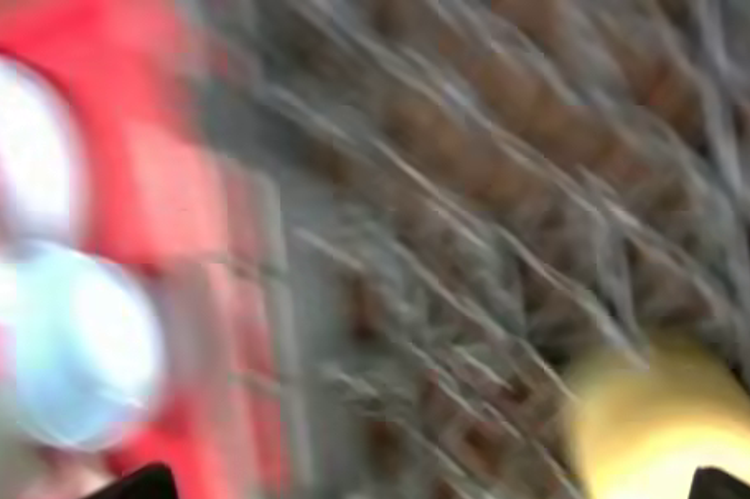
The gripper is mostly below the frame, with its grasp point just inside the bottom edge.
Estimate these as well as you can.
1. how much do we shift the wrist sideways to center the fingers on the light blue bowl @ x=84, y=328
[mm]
Roughly 224 mm to the left.
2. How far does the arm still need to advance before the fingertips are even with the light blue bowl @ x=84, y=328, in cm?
About 22.6 cm along the axis.
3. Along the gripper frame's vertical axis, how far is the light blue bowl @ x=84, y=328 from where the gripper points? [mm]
You'd move 89 mm down.
